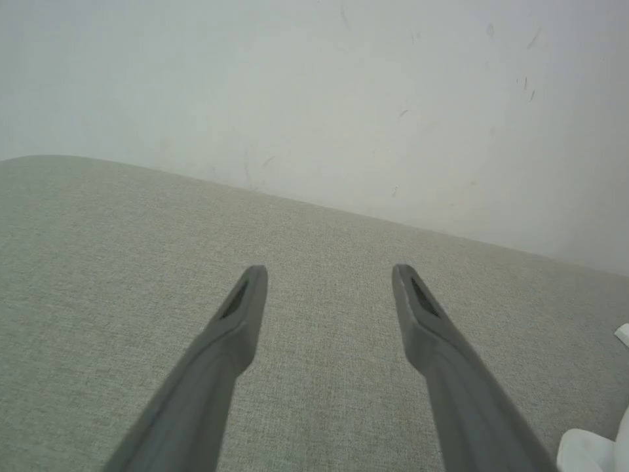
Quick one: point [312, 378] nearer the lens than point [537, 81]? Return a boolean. True
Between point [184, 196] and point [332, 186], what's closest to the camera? Point [184, 196].
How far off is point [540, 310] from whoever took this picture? ~29.7 centimeters.
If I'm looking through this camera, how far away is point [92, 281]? ~23.9 centimeters.
